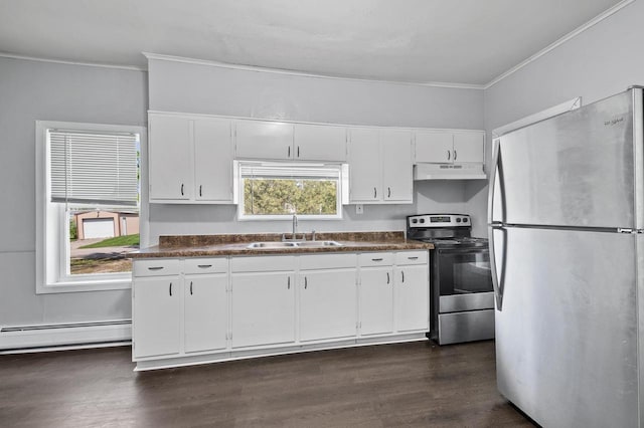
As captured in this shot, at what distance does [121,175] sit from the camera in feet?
10.5

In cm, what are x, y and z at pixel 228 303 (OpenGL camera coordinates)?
(-78, -75, -269)

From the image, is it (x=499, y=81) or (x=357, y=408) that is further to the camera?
(x=499, y=81)

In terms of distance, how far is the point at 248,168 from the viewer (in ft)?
11.2

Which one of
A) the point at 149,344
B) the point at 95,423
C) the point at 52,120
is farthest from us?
the point at 52,120

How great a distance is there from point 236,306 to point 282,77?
2.31 metres

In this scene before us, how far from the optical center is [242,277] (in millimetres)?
2715

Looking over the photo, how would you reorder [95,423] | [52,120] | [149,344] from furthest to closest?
[52,120]
[149,344]
[95,423]

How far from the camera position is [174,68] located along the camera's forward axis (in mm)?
3098

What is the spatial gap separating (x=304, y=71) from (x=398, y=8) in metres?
1.28

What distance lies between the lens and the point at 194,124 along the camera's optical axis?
9.79ft

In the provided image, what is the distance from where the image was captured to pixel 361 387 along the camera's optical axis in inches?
90.4

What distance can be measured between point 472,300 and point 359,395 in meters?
1.56

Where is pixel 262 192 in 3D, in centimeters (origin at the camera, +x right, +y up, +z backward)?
(-65, 23, -348)

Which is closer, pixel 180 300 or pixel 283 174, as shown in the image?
pixel 180 300

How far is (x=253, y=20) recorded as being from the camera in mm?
2475

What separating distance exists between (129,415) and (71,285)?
5.64ft

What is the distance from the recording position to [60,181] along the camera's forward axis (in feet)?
10.2

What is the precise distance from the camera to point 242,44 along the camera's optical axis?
284 cm

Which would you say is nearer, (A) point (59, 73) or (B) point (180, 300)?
(B) point (180, 300)

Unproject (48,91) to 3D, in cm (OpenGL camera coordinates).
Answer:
(-260, 116, -307)

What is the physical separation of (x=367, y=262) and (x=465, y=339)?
120cm

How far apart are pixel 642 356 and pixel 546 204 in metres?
0.75
